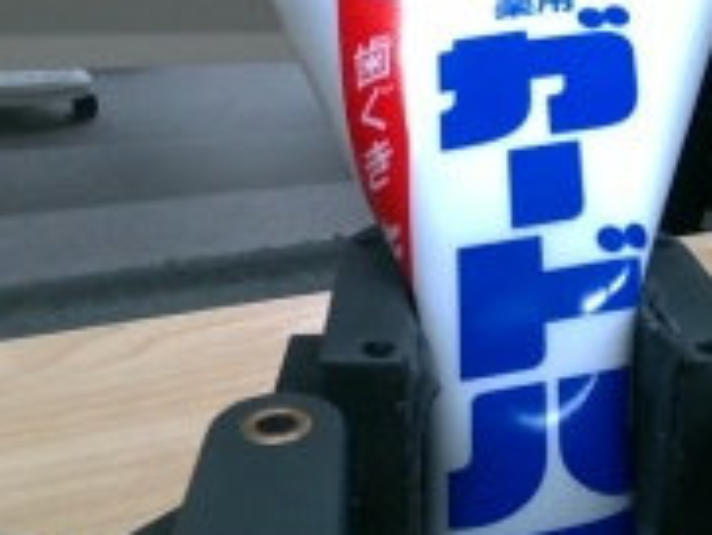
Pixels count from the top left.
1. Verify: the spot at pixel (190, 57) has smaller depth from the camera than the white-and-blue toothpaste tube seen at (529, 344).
No
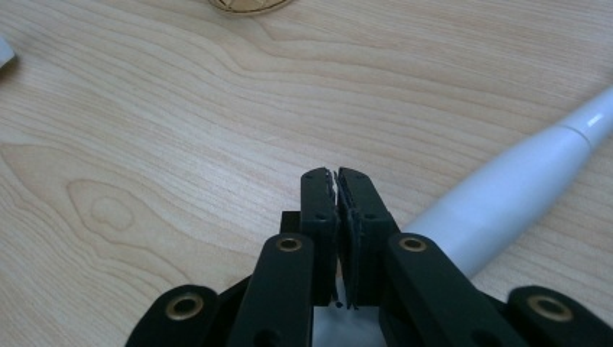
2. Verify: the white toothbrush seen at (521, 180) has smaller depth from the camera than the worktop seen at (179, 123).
Yes
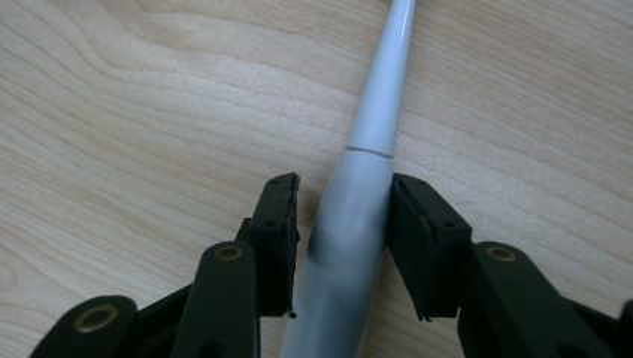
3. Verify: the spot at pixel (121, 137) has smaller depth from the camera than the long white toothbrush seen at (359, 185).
No
